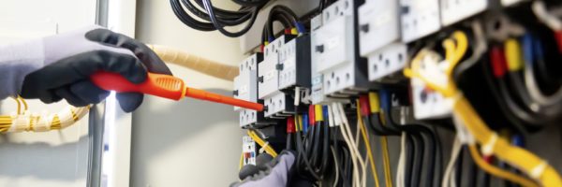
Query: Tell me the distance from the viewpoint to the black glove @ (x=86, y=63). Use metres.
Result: 0.765
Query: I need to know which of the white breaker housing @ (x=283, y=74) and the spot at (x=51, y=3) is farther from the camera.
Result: spot at (x=51, y=3)
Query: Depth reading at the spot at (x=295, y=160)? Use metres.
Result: 0.854
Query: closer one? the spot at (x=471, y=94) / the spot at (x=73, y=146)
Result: spot at (x=471, y=94)
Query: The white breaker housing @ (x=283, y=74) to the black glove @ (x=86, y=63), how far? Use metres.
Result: 0.217
